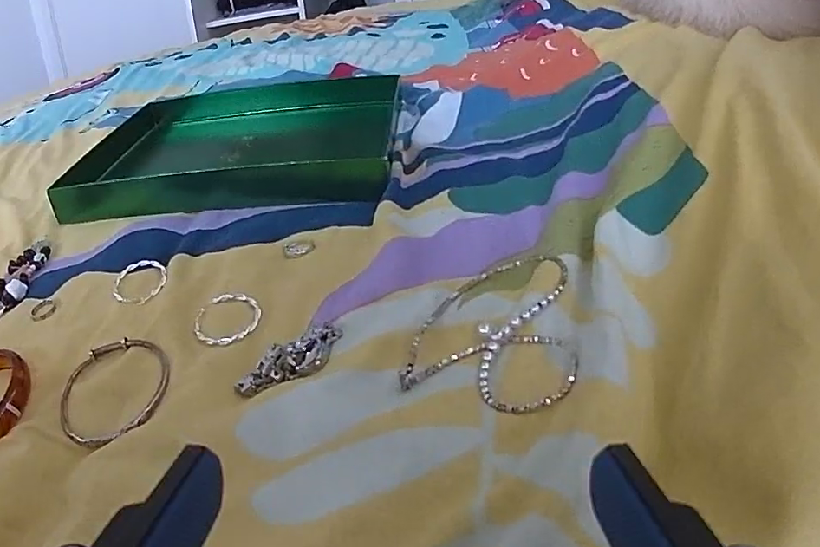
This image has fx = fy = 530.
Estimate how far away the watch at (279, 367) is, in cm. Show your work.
Real size ~ 6.0 cm
Edges: (235, 391), (341, 335)
Apparent size = sqrt((341 - 235)**2 + (391 - 335)**2) = 120 px
Distance = focal length * real size / apparent size = 530 * 6.0 / 120 = 26.5 cm
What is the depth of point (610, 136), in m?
0.348
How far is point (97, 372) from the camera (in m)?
0.262
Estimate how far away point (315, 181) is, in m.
0.372
